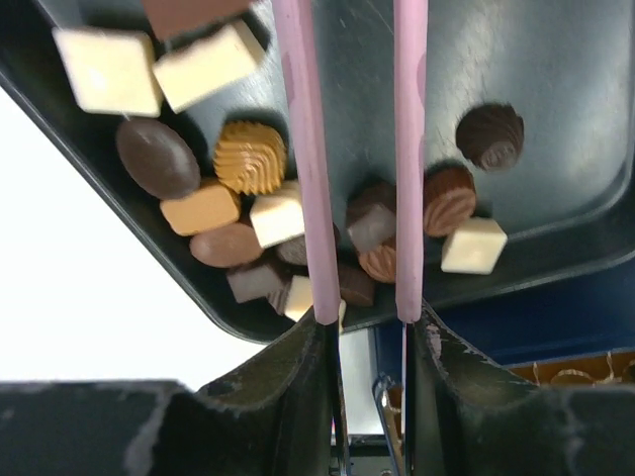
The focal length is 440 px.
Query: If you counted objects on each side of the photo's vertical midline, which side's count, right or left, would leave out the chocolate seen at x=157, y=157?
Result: Right.
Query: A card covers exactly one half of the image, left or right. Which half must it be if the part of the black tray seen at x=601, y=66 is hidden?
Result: Right.
